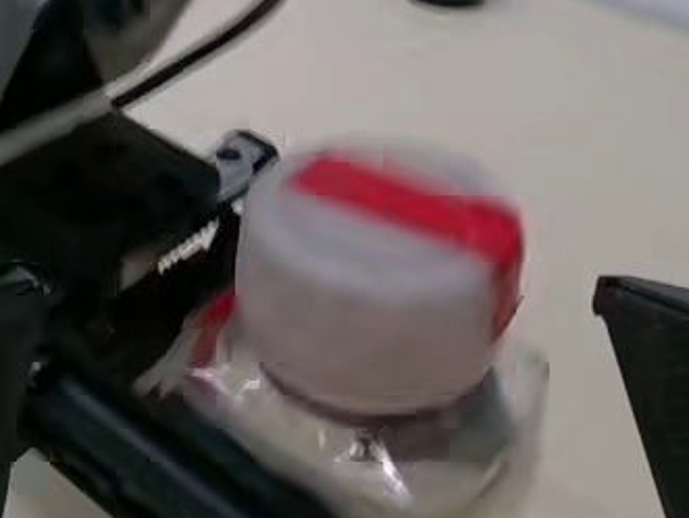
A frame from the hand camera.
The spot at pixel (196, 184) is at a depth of 17.5cm.
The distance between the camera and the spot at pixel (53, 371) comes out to 13.9cm.
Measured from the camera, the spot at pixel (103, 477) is 12.9cm away.
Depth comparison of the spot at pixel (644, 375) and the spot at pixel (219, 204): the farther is the spot at pixel (219, 204).
